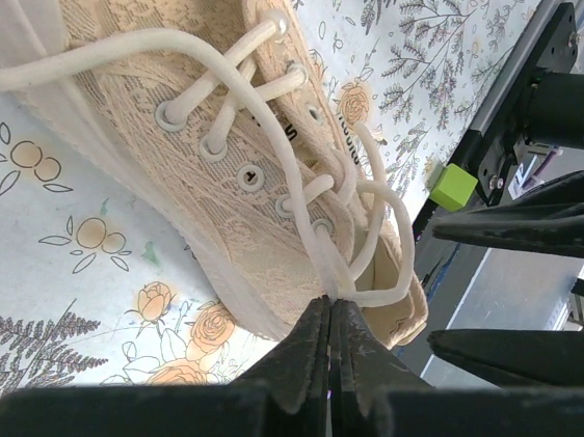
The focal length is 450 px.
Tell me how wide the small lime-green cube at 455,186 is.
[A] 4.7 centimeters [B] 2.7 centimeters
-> [B]
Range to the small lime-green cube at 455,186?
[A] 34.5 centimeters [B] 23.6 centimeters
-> [A]
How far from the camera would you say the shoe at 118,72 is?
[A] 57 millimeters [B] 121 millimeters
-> [B]
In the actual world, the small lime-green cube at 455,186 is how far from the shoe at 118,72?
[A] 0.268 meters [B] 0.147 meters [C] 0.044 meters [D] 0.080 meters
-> [A]
